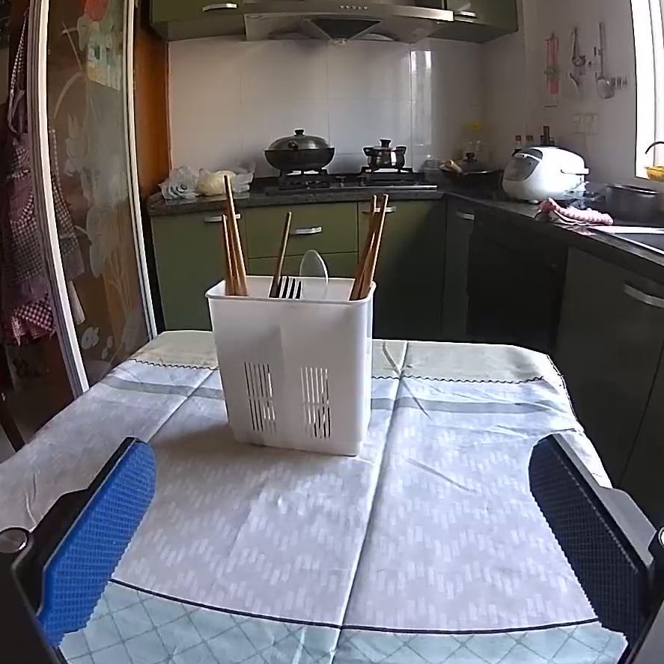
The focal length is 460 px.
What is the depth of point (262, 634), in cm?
24.4
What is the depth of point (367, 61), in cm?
216.1
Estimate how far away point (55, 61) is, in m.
0.859
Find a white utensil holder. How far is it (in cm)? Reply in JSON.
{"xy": [293, 358], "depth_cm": 39.3}
